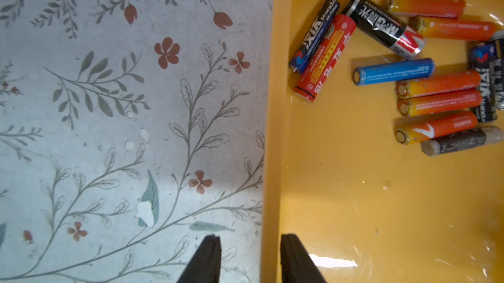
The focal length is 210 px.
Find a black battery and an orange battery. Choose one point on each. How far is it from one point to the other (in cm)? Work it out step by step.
Black battery: at (392, 33), depth: about 12.3 cm
Orange battery: at (462, 121), depth: about 12.8 cm
Offset across the image: about 6.6 cm
Depth offset = 12.8 - 12.3 = 0.5 cm
Total distance = sqrt(offset across the image^2 + depth offset^2) = sqrt(6.6^2 + 0.5^2) = 6.6 cm
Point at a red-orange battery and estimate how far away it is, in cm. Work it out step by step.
Position in the image: (339, 33)
Opposite edges: (303, 96), (349, 17)
Size in the image = sqrt((349 - 303)^2 + (96 - 17)^2) = 91 px
Physical size: about 5.0 cm
Depth = focal length * physical size / size in the image = 210 * 5.0 / 91 = 11.5 cm
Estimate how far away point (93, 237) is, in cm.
14.1
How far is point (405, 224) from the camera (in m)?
0.14
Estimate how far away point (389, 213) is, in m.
0.14
